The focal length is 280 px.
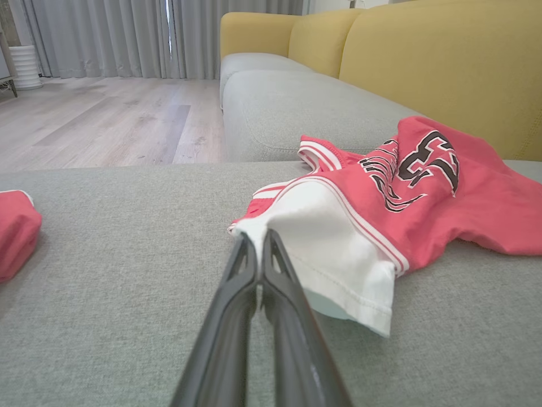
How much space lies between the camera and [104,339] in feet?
0.479

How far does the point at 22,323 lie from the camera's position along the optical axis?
14.9 cm

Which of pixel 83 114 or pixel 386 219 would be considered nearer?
pixel 386 219

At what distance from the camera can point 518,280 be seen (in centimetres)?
20.7

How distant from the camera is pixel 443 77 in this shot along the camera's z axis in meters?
0.832

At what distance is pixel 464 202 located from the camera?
0.294m

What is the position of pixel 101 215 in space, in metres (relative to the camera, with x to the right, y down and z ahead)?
(-0.156, 0.011, 0.247)

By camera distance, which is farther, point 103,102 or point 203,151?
point 103,102

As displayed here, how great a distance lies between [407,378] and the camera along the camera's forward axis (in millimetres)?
145

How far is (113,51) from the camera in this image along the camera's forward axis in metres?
2.983

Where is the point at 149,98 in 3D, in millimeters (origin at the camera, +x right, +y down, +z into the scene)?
(-1012, -873, 2284)

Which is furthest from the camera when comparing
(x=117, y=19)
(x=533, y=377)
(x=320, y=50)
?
(x=117, y=19)

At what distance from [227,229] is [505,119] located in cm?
75.1

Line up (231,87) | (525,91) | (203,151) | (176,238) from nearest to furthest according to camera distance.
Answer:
(176,238) → (525,91) → (231,87) → (203,151)

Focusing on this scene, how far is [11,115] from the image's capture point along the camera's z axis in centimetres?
171.5

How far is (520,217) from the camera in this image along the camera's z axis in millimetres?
275

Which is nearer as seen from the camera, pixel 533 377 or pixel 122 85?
pixel 533 377

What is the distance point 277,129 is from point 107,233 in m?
0.457

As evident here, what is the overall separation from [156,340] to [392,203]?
22.9 cm

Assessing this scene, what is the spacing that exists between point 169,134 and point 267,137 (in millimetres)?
1150

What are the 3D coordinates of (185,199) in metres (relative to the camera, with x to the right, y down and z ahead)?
(-0.087, -0.004, 0.279)

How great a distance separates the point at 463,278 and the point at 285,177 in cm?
20.3

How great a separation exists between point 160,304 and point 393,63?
1203 mm
